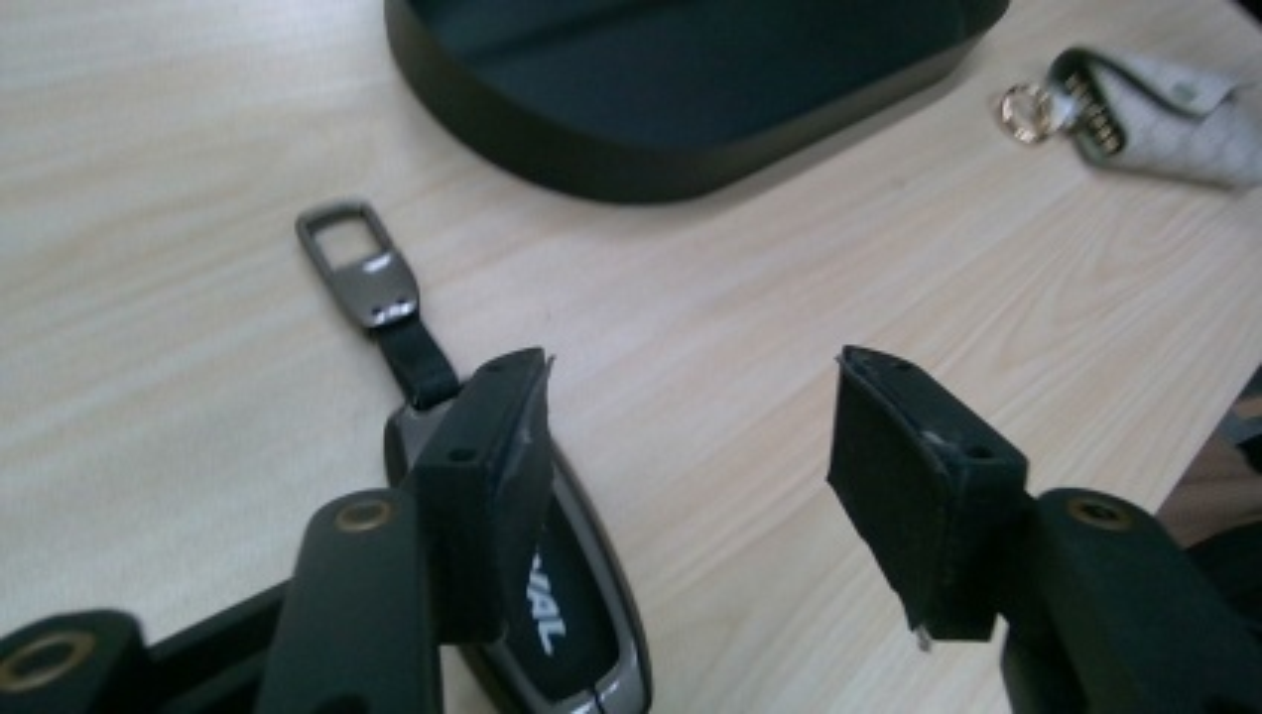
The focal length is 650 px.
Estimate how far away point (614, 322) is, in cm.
19.5
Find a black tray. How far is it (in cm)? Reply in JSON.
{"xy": [632, 99], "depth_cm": 23.5}
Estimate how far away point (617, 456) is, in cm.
17.8
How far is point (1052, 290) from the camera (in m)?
0.260
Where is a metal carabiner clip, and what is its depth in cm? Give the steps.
Pixel: (370, 284)
Edge pixels: (325, 283), (391, 243)
Size in the image = sqrt((391 - 325)^2 + (283 - 243)^2) = 77 px
Physical size ≈ 2.2 cm
Distance = focal length * physical size / size in the image = 650 * 2.2 / 77 = 18.6 cm
